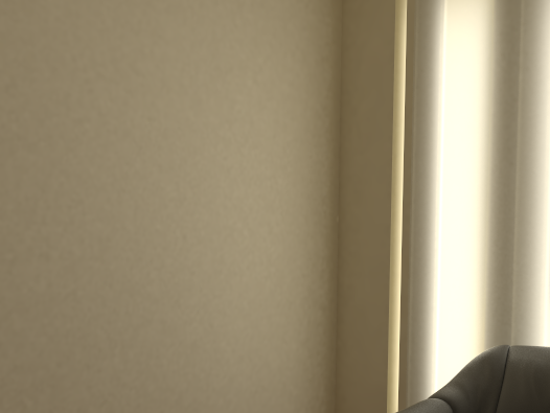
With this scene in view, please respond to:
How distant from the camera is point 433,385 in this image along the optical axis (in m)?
4.28

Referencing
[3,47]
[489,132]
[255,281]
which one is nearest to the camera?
[3,47]

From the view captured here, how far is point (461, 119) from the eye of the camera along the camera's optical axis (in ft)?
13.6

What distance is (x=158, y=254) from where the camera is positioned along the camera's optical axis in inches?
157

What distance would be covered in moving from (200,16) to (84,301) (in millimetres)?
1333

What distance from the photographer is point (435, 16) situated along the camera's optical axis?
13.9 feet

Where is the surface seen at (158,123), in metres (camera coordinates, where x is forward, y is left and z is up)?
(3.95, 0.49, 0.35)

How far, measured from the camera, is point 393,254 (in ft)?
14.8

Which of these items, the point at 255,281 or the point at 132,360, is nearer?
the point at 132,360

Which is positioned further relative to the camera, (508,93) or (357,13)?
(357,13)

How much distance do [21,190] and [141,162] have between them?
21.8 inches

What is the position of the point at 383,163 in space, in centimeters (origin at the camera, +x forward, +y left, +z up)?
(451, -53, 21)

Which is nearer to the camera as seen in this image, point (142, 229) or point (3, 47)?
point (3, 47)

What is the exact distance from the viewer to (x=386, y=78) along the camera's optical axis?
4.49 m

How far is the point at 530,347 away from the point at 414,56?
4.86 feet

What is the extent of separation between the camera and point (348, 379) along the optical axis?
15.4 feet

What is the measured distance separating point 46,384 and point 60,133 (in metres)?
0.98

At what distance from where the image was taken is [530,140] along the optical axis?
3.89 m

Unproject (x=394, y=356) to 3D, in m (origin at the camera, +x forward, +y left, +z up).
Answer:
(4.54, -0.59, -0.74)

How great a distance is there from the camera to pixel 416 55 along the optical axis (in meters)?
4.33

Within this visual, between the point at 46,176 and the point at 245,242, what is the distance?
1.06 meters

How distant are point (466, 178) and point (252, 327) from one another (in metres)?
1.21

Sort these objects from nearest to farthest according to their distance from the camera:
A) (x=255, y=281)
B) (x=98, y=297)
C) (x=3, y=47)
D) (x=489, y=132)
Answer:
(x=3, y=47), (x=98, y=297), (x=489, y=132), (x=255, y=281)
